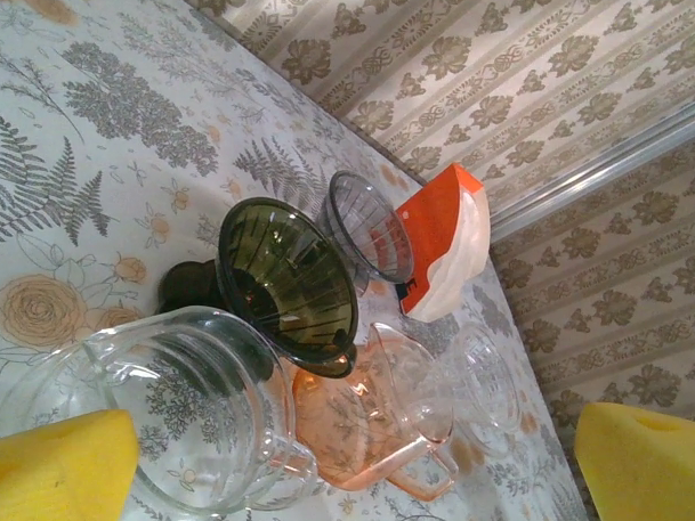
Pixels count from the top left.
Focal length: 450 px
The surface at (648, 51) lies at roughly 67.1 centimetres from the camera.
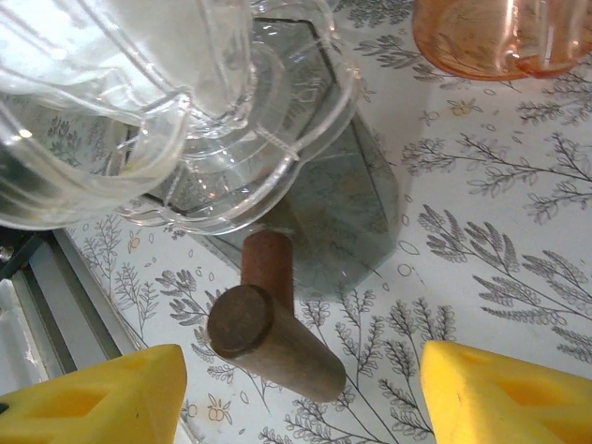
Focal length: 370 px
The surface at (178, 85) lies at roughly 7.4 centimetres from the camera.
